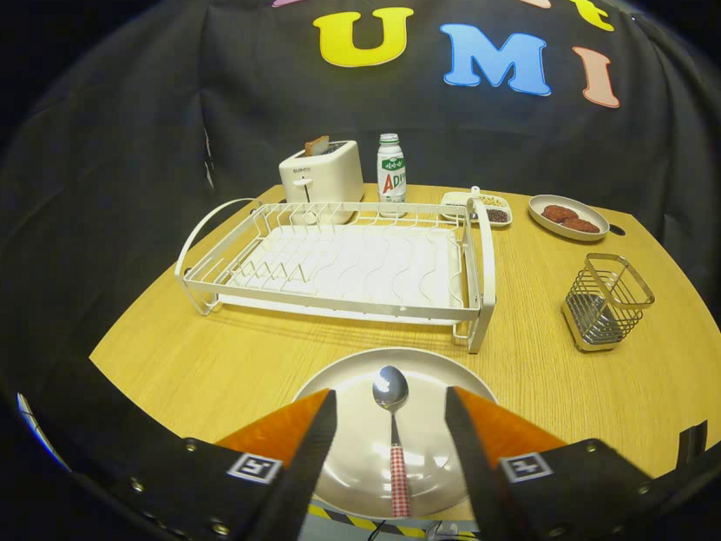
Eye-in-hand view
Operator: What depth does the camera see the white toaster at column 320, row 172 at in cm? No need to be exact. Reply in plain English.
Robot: It's about 48 cm away.
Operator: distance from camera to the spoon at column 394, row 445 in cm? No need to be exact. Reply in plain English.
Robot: Looks like 20 cm.
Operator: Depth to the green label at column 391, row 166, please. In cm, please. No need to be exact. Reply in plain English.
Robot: Around 51 cm.
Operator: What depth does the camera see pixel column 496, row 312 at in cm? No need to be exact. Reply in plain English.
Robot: The depth is 34 cm.
